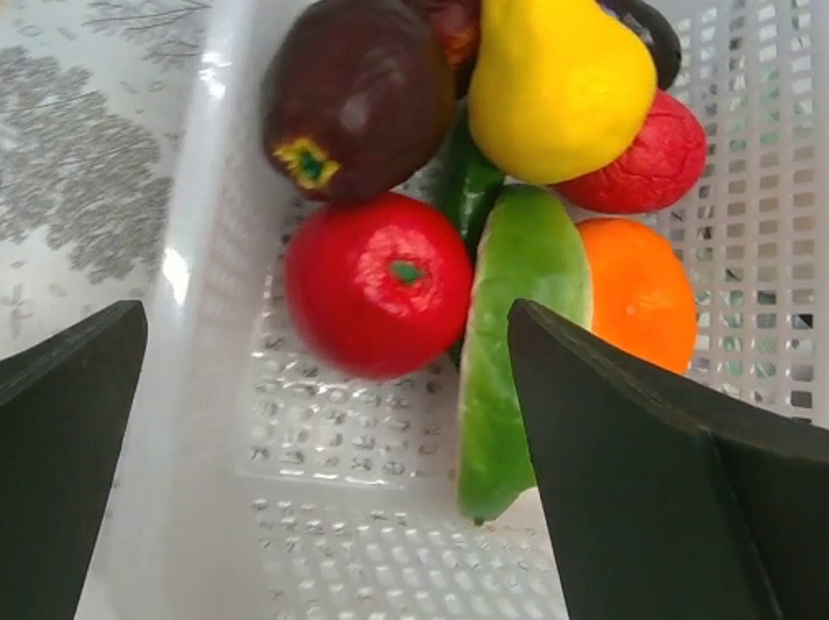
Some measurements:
Q1. The arm sets a ruler down so it separates the dark purple fruit near (355, 94) from the green pod. Which side of the ruler is the dark purple fruit near (355, 94) on in the image, left or right?
a: right
b: left
A1. b: left

Q2. Suppose a hand passes sideways just in front of the lens, blocking the green pod earlier than the dark purple fruit near (355, 94). From which side, left or right, did it enter?
a: left
b: right
A2. b: right

Q3. Suppose a detector swapped the horizontal pixel positions of the orange near (639, 292) and the red tomato near (380, 284), with x growing rightward. Would the x-value it gives the red tomato near (380, 284) be too large or too small?
a: too small
b: too large
A3. b: too large

Q4. Suppose the picture is spun 180°: on which side of the red tomato near (380, 284) does the yellow pear land, right or left?
a: left
b: right
A4. a: left

Q5. If you stood in front of the camera looking at it, would the yellow pear be on your right?
a: yes
b: no
A5. b: no

